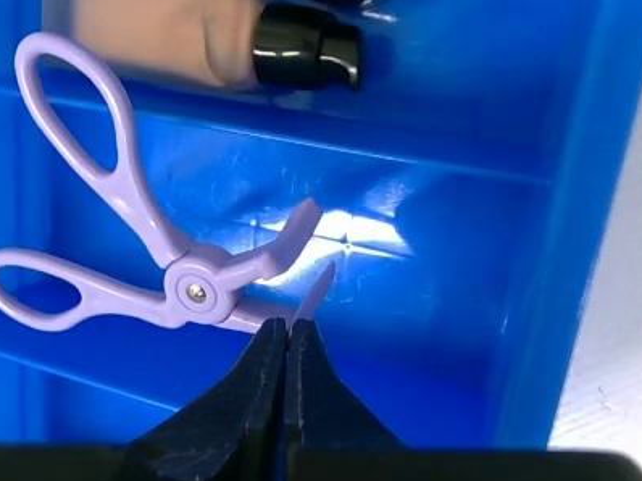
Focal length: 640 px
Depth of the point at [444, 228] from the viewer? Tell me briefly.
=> Around 20.1 centimetres.
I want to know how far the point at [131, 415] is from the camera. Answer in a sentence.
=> It's 26.0 centimetres away.
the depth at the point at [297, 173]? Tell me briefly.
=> 21.1 centimetres, roughly.
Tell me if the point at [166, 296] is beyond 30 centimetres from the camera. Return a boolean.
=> False
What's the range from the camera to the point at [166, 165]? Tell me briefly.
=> Roughly 22.5 centimetres.
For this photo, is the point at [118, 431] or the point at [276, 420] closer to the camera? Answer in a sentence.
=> It's the point at [276, 420].
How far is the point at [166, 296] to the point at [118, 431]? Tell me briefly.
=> Approximately 13.2 centimetres.
